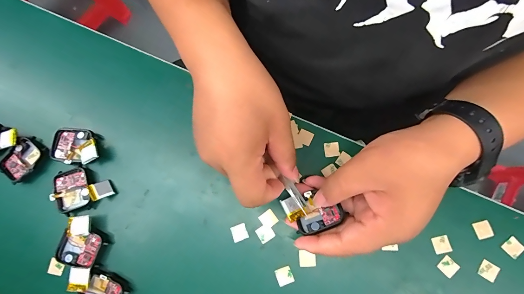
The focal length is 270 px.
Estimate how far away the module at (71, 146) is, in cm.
29.0
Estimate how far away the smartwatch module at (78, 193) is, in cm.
28.3
